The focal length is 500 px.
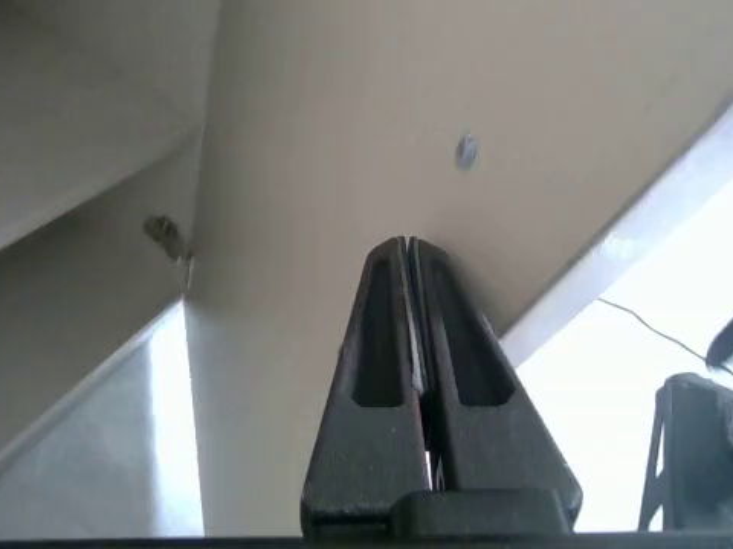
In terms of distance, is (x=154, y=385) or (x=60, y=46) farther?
(x=154, y=385)

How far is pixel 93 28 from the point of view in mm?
466

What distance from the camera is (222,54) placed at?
0.41 metres

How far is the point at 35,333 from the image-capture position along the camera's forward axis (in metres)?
0.58

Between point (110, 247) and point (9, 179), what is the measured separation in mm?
309

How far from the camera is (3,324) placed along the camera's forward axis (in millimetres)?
568

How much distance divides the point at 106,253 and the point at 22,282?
0.338 ft

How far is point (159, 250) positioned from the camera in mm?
655

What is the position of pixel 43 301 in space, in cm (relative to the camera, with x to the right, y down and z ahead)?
(-39.1, 3.2, 60.2)

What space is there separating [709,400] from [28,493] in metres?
0.73

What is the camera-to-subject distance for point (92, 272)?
64.9cm

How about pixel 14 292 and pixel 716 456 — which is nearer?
pixel 716 456

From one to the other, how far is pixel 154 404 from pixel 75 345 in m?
0.16

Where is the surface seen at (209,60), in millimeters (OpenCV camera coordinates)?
(-136, -187, 436)

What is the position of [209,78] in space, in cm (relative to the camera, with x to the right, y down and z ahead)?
(-14.0, -17.6, 44.9)

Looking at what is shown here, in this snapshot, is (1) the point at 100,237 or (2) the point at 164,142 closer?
(2) the point at 164,142

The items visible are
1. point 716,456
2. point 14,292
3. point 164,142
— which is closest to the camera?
point 716,456

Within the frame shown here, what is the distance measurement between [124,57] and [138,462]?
499 millimetres

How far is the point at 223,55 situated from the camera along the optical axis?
40.6 centimetres

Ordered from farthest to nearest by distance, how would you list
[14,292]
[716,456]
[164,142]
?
[14,292], [164,142], [716,456]

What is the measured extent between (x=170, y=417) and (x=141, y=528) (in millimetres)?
146

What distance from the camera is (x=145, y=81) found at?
1.577 ft

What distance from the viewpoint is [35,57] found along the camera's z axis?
46.6cm
